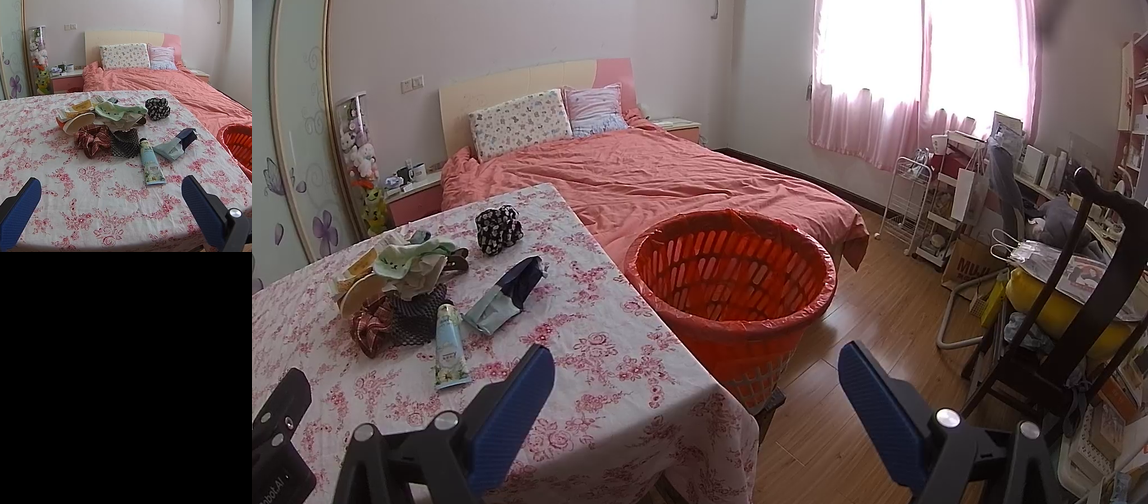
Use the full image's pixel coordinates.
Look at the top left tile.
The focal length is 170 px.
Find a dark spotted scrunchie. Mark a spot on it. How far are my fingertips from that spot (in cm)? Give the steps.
Where the fingertips would meet: at (112, 174), depth ≈ 13.1 cm
Dark spotted scrunchie: at (157, 108), depth ≈ 47.0 cm
Forward = object depth - fingertip depth = 47.0 - 13.1 = 33.9 cm
Right of the fingertips ≈ 13.0 cm
Down from the fingertips ≈ -9.7 cm
Straight-line distance = √(forward² + right² + down²) = √(33.9² + 13.0² + (-9.7)²) = 37.6 cm
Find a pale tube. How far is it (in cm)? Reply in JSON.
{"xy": [151, 162], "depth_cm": 31.2}
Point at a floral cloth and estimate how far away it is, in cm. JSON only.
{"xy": [3, 160], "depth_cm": 32.4}
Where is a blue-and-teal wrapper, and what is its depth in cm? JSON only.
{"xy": [176, 143], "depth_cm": 33.8}
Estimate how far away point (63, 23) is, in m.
2.021
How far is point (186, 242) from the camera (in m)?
0.214
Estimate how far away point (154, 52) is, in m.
2.266
